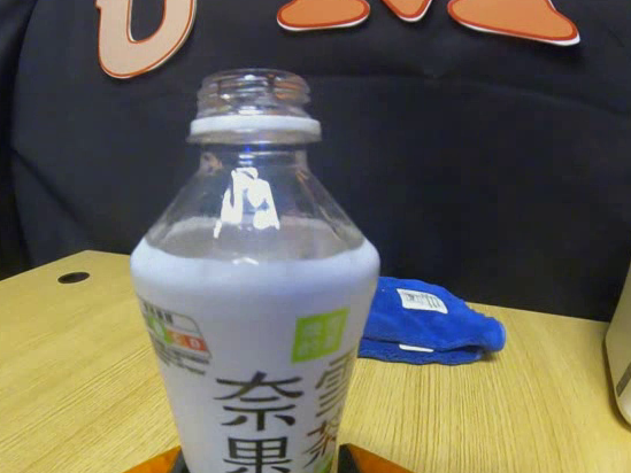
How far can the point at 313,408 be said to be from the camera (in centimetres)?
7.4

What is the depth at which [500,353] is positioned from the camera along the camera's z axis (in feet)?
0.983

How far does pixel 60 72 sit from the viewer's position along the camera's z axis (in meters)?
0.536

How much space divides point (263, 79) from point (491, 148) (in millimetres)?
355

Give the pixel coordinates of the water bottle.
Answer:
(259,354)

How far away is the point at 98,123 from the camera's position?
0.548 metres

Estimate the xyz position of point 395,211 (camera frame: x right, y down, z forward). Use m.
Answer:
(0.092, -0.034, 0.417)

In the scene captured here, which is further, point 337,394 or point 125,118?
point 125,118

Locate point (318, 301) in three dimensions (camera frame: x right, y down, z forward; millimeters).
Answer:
(1, 13, 65)

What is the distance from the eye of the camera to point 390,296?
36.0 centimetres

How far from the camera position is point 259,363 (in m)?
0.065

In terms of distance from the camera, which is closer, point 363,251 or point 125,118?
point 363,251

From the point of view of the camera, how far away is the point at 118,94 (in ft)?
1.695

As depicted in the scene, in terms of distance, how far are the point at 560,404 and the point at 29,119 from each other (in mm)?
995

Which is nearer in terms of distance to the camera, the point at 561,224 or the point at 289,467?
the point at 289,467

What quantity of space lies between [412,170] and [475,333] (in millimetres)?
206

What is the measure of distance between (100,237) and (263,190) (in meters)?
0.674

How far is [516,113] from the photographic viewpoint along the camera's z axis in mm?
334
